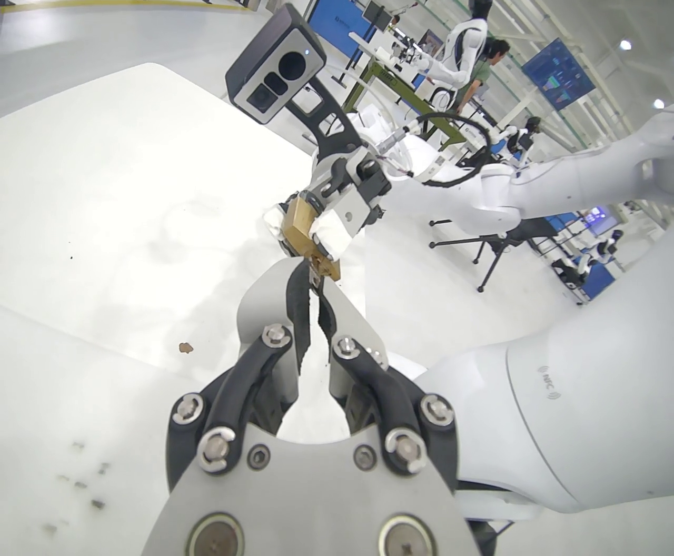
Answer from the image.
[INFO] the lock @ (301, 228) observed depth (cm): 13.0
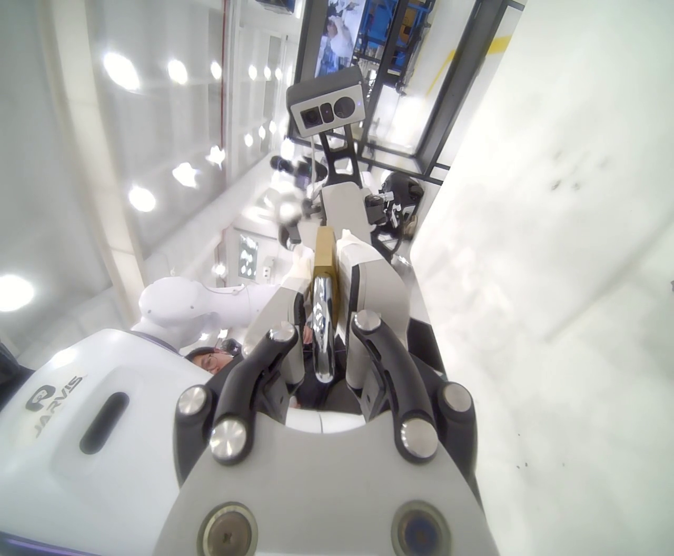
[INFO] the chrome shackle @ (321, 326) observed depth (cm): 10.5
